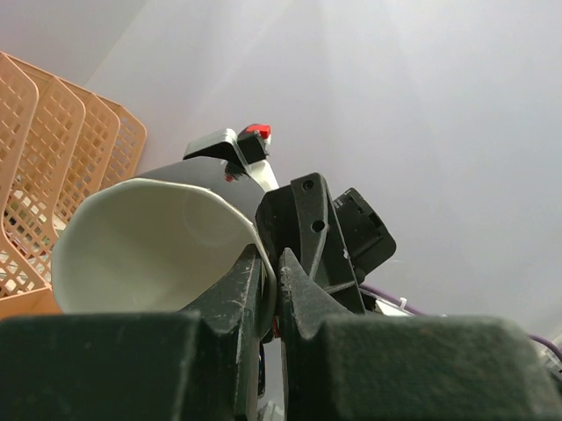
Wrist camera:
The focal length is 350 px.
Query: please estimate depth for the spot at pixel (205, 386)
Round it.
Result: 4 cm
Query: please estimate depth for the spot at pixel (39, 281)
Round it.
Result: 44 cm
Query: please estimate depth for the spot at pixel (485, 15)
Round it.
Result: 58 cm
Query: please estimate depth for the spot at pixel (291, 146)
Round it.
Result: 66 cm
